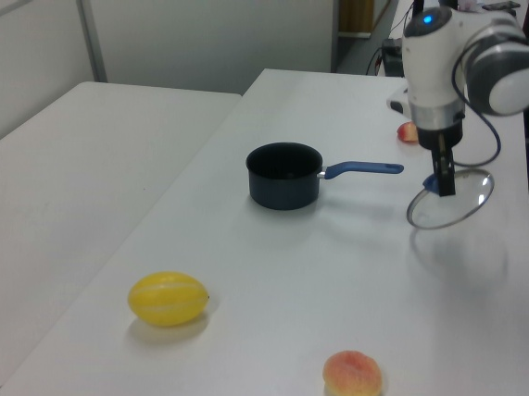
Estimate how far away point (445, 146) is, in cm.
96.8
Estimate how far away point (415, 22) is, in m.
0.850
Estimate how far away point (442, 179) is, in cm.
98.9
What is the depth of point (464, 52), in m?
0.849
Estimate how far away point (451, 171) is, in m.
0.971
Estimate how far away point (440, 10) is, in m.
0.837
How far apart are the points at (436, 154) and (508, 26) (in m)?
0.241
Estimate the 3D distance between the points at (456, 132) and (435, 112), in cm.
7.3
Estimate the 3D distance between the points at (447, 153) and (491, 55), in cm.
22.4
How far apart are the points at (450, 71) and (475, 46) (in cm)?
5.0
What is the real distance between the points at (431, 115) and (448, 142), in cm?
7.4
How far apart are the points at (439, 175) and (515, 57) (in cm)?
25.7
